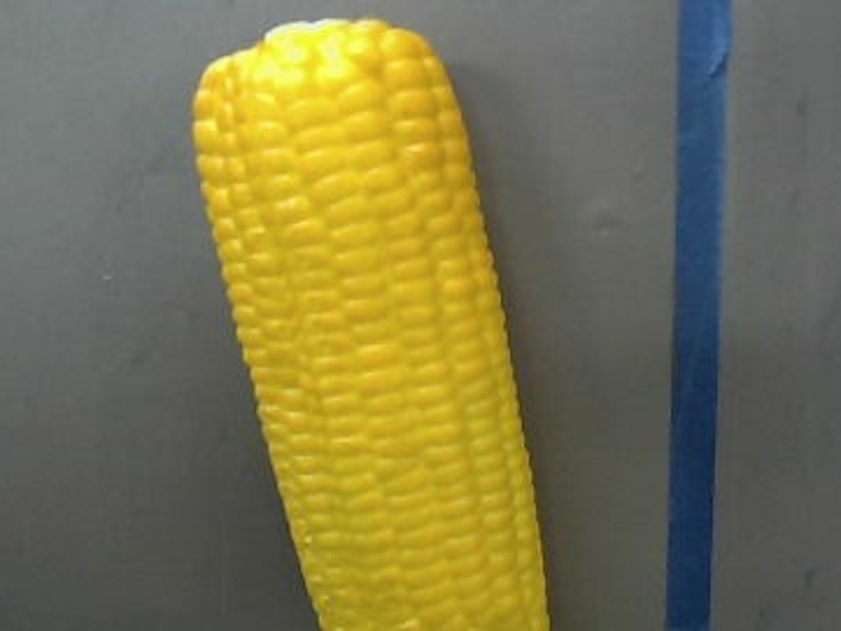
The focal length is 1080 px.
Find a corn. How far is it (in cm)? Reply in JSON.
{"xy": [336, 166], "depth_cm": 18.3}
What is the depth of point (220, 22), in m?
0.227
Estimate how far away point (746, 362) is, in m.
0.230
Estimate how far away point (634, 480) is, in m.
0.236
